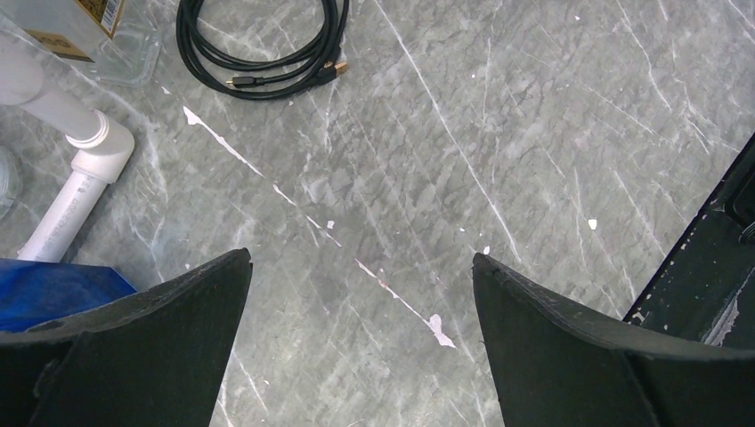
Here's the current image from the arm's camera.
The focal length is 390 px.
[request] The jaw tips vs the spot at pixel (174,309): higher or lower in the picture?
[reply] In the picture, the jaw tips appear higher than the spot at pixel (174,309).
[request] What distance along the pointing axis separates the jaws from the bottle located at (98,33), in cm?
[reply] Around 20.2 centimetres to go.
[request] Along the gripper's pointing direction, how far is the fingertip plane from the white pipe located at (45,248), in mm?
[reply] 87 millimetres more.
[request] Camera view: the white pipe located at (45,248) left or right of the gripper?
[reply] Left.
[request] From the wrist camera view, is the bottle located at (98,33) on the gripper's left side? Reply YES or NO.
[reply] YES.
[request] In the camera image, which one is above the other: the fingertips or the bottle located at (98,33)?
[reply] In the camera image, the bottle located at (98,33) is above the fingertips.
